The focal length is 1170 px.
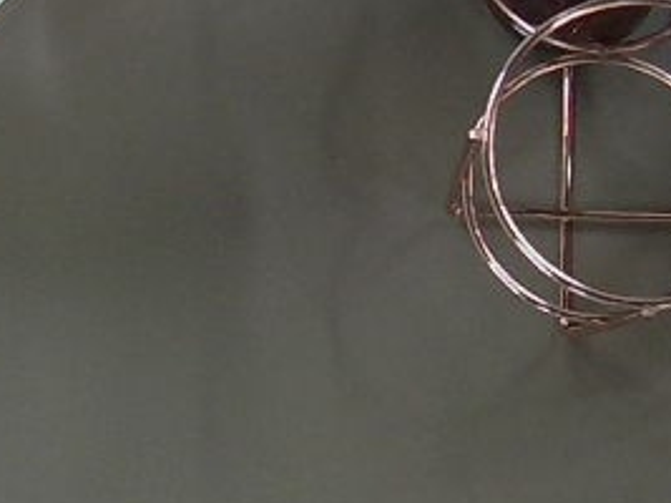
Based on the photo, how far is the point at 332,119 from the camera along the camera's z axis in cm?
43.3

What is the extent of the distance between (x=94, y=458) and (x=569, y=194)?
19.6 centimetres

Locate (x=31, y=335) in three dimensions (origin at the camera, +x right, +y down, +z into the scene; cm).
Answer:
(-11.0, 3.1, 42.3)

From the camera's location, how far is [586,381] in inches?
16.39

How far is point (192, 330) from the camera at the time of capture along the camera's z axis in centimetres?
42.2

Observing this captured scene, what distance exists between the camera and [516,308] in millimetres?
421

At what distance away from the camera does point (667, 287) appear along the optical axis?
420 millimetres

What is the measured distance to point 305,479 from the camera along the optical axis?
1.356 feet

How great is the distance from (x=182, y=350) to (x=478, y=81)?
0.483 ft

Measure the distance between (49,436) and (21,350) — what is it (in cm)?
3.3

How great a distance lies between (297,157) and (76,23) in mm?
98

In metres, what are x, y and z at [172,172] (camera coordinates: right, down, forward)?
(-0.060, -0.029, 0.432)

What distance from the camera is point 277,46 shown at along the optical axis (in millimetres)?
438

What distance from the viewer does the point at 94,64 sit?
43.9cm

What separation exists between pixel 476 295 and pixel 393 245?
0.115 feet

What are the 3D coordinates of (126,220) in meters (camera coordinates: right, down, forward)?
(-0.077, -0.012, 0.429)

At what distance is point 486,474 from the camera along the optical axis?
41.2 cm

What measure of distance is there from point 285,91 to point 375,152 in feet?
0.134
